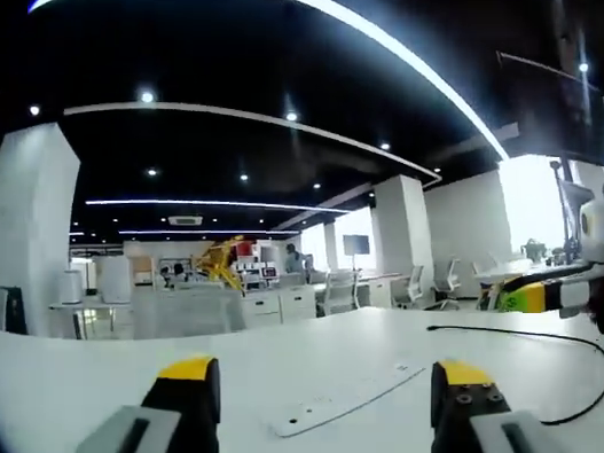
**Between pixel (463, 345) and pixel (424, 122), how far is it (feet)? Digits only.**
11.2

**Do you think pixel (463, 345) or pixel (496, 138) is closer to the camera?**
pixel (463, 345)

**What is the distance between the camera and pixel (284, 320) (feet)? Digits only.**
7.5

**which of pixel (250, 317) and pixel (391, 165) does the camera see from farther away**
pixel (391, 165)

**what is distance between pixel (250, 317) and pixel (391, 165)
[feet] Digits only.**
12.1

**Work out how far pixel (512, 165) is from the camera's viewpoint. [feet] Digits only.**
10.1

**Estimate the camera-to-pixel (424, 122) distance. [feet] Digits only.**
9.7

